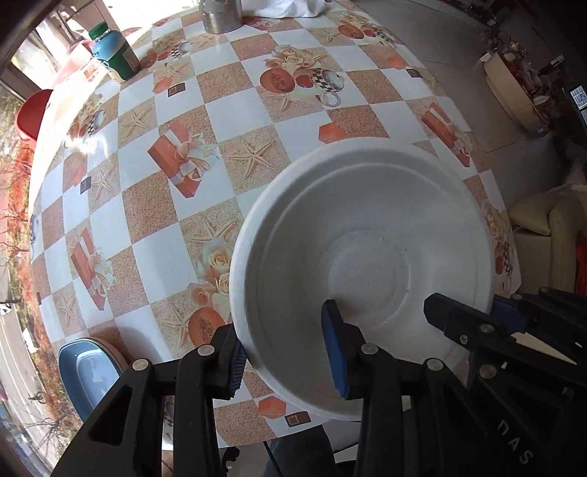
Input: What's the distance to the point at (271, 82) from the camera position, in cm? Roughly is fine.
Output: 23
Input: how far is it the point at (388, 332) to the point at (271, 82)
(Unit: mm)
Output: 294
